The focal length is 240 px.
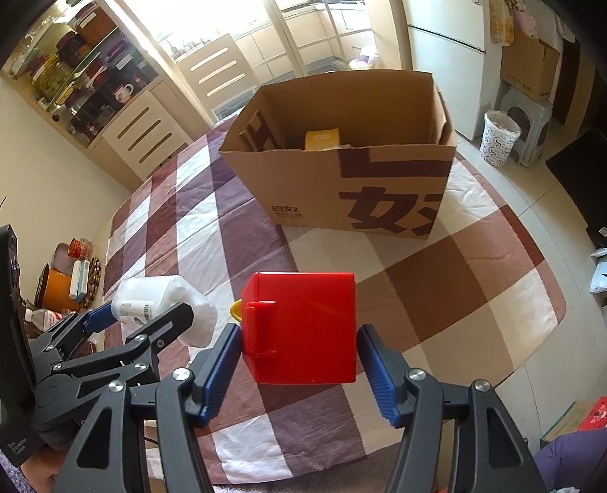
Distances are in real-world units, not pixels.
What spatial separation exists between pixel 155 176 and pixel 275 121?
0.50 meters

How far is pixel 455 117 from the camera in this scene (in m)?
1.13

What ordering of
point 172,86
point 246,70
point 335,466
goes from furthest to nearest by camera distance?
point 246,70 > point 172,86 > point 335,466

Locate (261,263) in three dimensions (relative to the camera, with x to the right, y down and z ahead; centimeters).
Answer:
(-6.2, 2.5, 34.3)

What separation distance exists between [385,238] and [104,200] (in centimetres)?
140.5

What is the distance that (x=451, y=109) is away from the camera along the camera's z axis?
3.653ft

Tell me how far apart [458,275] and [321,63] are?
2.76m

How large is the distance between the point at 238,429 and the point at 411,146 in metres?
0.38

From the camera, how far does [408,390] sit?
6.9 centimetres

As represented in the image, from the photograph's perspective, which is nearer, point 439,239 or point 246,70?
point 439,239

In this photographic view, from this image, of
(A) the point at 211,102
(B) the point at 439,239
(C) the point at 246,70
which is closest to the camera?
(B) the point at 439,239

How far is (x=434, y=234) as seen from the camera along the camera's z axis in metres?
0.28

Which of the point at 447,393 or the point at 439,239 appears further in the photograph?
the point at 439,239

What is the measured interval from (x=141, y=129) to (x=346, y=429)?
141.5 cm

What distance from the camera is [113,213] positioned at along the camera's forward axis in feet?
3.31

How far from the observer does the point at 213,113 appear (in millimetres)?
1213

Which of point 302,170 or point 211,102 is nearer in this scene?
point 302,170

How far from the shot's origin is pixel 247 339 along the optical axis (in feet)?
0.32

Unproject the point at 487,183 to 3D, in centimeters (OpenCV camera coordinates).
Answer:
(29.1, -10.7, 28.3)

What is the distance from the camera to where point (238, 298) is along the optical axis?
331mm

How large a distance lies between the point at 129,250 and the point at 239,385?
0.46m

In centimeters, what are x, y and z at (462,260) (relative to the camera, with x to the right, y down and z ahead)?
(20.5, 1.3, 25.5)

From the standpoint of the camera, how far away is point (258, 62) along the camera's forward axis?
3.709 feet
